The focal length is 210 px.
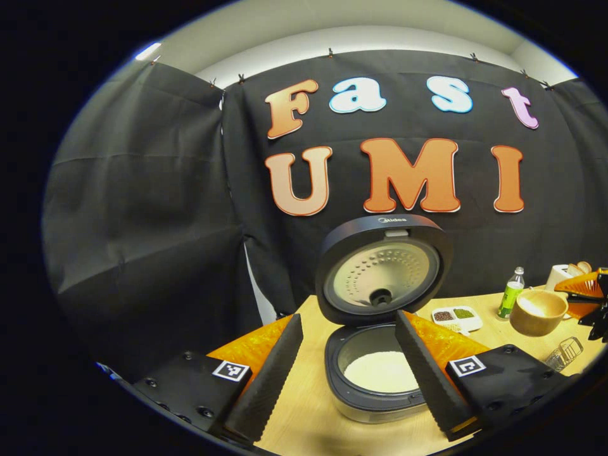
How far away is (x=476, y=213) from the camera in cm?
54.1

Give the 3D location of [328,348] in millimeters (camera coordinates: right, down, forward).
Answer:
(34, 253, 313)

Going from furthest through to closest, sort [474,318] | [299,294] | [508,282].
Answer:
[299,294] → [474,318] → [508,282]

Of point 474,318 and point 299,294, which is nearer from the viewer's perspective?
point 474,318

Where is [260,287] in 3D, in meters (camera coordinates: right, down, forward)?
(-0.251, 0.369, 1.071)

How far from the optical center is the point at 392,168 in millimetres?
650

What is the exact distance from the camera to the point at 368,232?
0.245m

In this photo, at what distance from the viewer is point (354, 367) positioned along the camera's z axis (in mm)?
316

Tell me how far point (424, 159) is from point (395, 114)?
23.8 centimetres

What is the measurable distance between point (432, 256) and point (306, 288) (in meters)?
0.839

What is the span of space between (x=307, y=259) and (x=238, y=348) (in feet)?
2.773

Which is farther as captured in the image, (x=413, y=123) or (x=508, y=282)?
(x=413, y=123)

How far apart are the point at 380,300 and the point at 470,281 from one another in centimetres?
59.4

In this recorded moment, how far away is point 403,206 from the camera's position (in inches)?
26.19

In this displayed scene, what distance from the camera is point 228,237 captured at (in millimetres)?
948

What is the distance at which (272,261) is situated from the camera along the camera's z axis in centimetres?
106.2

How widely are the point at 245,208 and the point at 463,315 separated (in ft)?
3.531

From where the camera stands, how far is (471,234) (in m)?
0.563

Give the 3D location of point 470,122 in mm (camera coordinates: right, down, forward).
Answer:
(604, -474, 472)

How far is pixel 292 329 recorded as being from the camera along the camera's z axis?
126 millimetres

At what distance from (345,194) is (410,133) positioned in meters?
0.376

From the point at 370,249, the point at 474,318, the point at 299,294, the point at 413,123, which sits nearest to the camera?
the point at 370,249

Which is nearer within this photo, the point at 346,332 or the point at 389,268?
the point at 389,268
